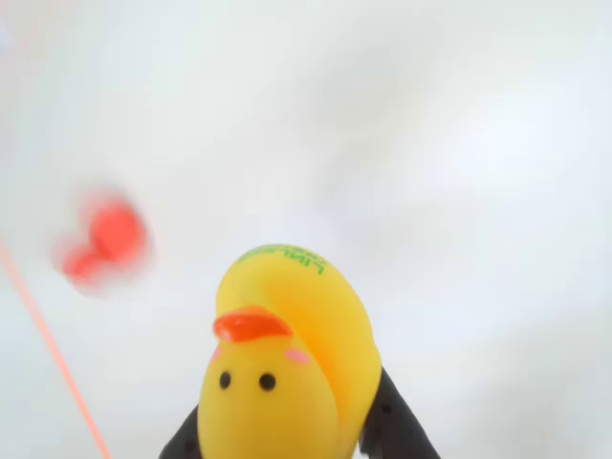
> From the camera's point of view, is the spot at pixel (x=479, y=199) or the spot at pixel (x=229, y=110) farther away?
The spot at pixel (x=229, y=110).
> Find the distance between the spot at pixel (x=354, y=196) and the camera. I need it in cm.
21.0 centimeters.
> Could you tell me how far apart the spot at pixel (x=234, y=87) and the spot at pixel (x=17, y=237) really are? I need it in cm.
25.8 centimeters.
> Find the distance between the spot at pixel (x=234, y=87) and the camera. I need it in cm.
23.7 centimeters.
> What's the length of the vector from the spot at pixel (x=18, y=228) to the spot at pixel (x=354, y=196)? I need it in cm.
31.8 centimeters.
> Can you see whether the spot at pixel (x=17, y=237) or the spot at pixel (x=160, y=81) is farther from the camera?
The spot at pixel (x=17, y=237).
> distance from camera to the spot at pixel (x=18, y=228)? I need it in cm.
32.0 centimeters.
